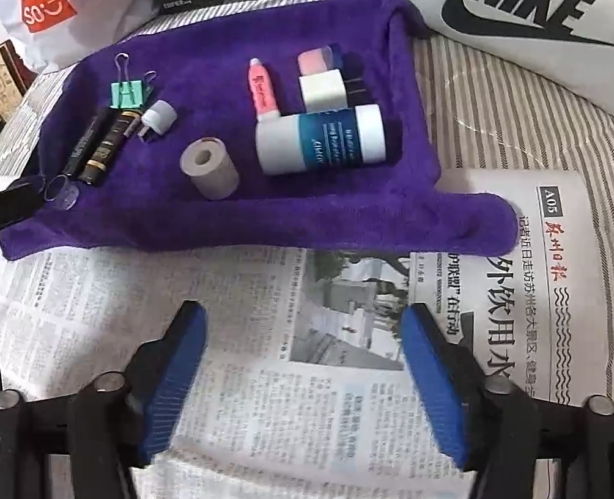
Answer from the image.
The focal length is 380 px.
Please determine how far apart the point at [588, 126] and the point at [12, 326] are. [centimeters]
48.8cm

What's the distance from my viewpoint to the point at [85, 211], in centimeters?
22.3cm

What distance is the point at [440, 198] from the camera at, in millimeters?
174mm

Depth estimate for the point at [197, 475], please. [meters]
0.171m

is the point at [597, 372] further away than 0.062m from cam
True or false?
true

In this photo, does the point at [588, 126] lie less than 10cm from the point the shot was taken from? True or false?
false

